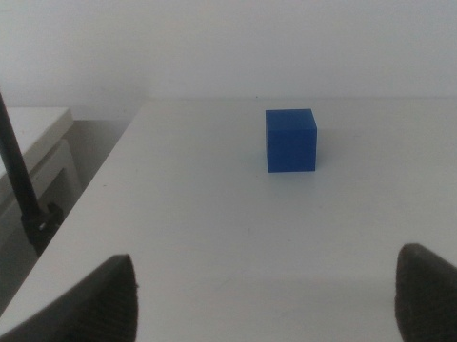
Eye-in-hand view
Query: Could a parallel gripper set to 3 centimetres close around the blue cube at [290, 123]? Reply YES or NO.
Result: NO
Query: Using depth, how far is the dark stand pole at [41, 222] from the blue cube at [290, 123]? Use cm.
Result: approx. 29 centimetres
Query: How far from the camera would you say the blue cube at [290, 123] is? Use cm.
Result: approx. 44 centimetres
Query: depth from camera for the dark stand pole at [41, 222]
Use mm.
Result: approx. 476 millimetres
